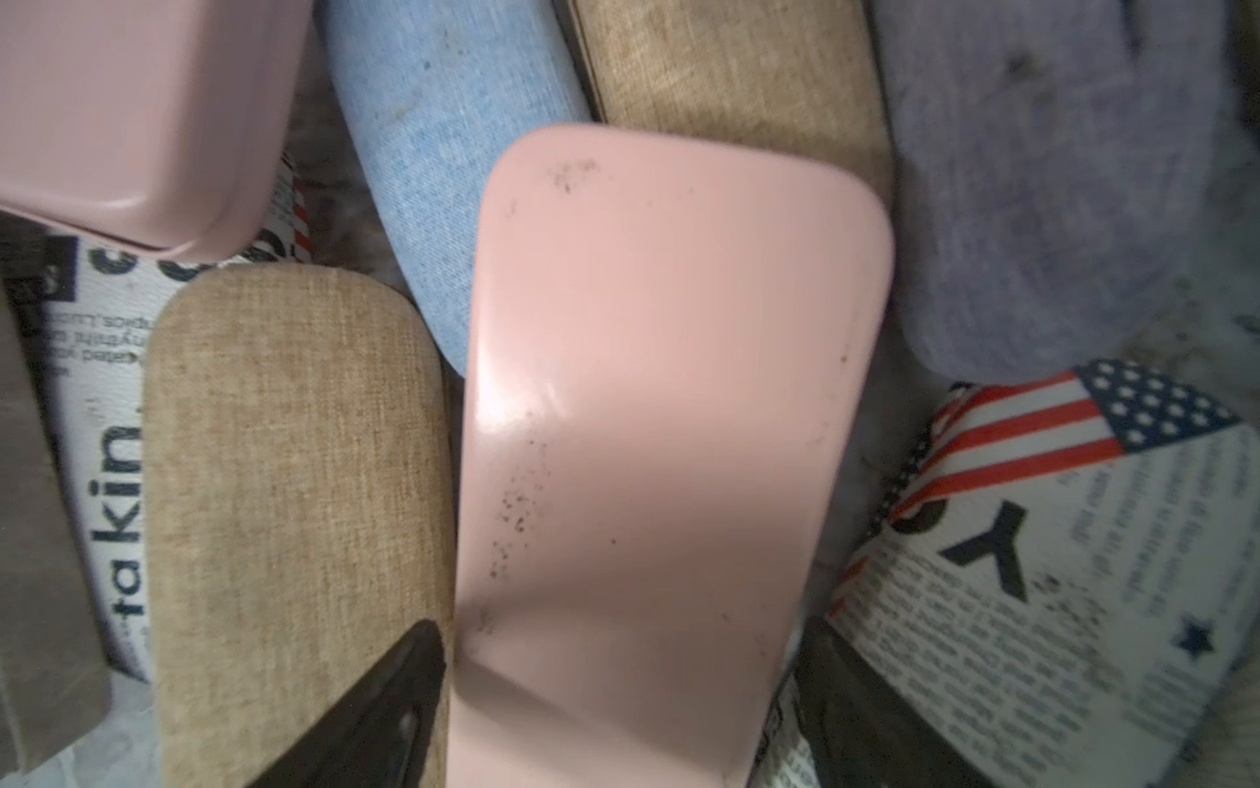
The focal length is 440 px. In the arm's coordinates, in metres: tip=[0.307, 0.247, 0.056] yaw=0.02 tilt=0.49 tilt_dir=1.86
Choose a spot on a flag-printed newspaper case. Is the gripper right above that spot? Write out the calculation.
Flag-printed newspaper case: pixel (1047, 597)
Going straight down, the gripper lands at: (623, 644)
Error right in the picture: about 0.084 m
Error up in the picture: about 0.013 m
Picture right, in the arm's axes = (cos(yaw), sin(yaw)) = (cos(0.02), sin(0.02)) = (1.000, 0.020)
Picture up, in the arm's axes = (-sin(yaw), cos(yaw)) = (-0.020, 1.000)
Move = error right * picture right + error up * picture up = 0.084 * (1.000, 0.020) + 0.013 * (-0.020, 1.000) = (0.084, 0.015) m
Goal = tip + move = (0.307, 0.247) + (0.084, 0.015) = (0.391, 0.262) m
Distance to move = sqrt(0.084^2 + 0.015^2) = 0.085 m
Lined up (within 0.02 m)? 0.085 >= 0.02, so no
